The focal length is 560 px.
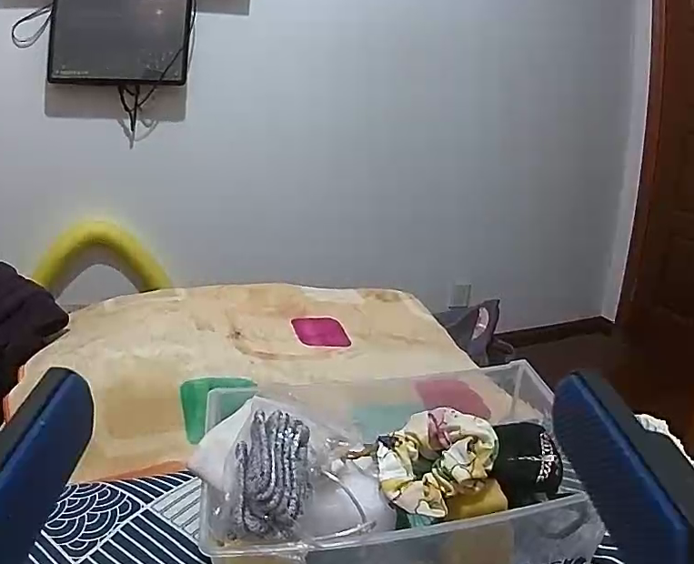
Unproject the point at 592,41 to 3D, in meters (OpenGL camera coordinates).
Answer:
(1.016, 0.949, -1.972)

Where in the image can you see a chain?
(534, 460)

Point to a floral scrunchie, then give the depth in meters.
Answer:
(438, 460), 0.322 meters

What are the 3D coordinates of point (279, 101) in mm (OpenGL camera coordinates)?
(-199, 534, -1594)

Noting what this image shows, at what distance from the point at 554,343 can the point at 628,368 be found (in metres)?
0.352

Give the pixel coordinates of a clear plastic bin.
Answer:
[543, 547]

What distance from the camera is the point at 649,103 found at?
2.054m

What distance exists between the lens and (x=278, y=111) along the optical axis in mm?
1605

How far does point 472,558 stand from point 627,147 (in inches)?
92.59

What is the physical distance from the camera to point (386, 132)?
1756 mm

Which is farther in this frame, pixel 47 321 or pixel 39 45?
pixel 39 45

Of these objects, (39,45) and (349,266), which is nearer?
(39,45)

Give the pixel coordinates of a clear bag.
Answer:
(270, 469)

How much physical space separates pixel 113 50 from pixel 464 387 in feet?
4.317

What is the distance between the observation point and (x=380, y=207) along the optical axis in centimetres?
183.7

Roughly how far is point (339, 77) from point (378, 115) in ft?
0.594

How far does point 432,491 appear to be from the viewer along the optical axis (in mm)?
312

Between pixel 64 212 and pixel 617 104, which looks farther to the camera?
pixel 617 104

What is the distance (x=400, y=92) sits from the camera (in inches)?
68.15

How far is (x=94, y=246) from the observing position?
4.941ft

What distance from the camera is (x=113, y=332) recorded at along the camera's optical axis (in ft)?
2.529
